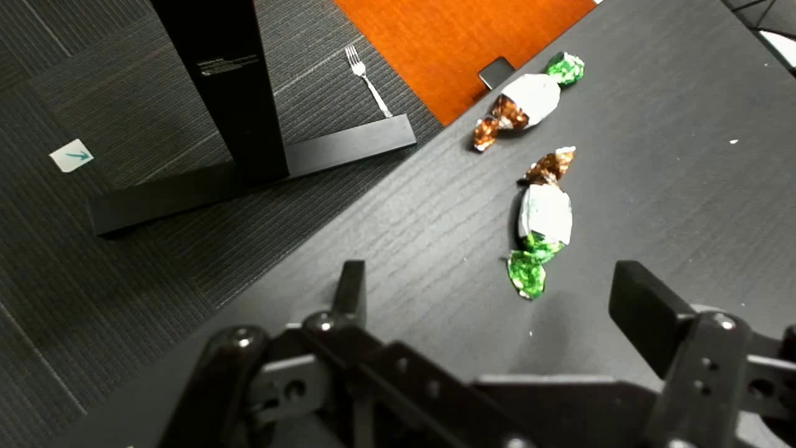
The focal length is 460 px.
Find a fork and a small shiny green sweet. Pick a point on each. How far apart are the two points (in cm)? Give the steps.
Fork: pixel (357, 66), depth ≈ 103.2 cm
Small shiny green sweet: pixel (564, 66), depth ≈ 20.7 cm
Difference across the image ≈ 33.5 cm
Depth difference = 103.2 - 20.7 = 82.5 cm
Total distance = √(difference across the image² + depth difference²) = √(33.5² + 82.5²) = 89.0 cm
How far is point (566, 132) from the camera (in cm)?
20.8
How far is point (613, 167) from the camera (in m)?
0.208
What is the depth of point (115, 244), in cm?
86.2
